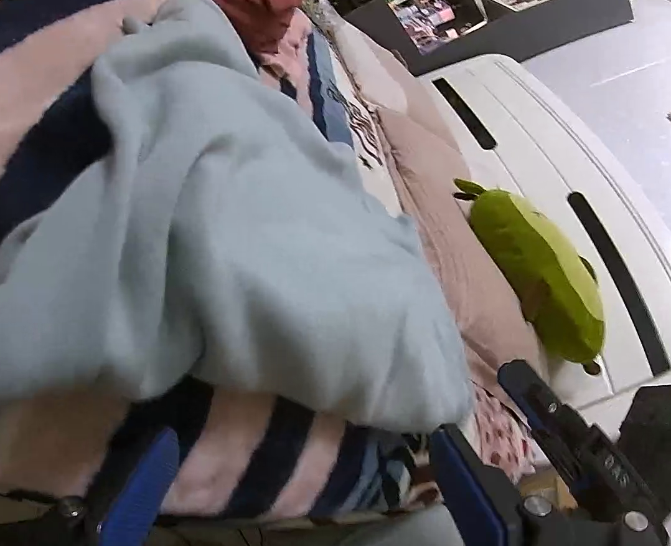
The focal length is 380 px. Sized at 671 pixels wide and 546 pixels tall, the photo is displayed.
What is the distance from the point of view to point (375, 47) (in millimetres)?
1177

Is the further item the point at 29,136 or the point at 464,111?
the point at 464,111

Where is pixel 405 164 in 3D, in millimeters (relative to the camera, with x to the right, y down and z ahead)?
(131, -203, 685)

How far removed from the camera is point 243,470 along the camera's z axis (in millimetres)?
145

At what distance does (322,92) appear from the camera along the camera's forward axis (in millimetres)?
554

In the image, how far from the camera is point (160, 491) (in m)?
0.084

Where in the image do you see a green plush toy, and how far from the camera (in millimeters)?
(544, 277), 574 millimeters

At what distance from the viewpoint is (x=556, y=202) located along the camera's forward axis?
91.8 cm

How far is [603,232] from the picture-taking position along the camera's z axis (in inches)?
32.15

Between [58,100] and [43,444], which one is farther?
[58,100]

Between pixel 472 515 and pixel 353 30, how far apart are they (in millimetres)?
1387

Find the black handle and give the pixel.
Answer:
[612, 477]

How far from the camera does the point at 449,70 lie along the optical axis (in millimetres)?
1432

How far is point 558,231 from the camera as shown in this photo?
624 millimetres

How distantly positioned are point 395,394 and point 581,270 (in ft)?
1.861

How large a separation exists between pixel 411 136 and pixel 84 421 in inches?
31.69

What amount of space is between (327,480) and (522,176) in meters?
1.069

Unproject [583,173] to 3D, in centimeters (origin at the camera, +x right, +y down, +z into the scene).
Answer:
(71.8, -31.2, 91.8)

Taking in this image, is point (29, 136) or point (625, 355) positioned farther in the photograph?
point (625, 355)

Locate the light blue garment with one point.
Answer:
(207, 252)
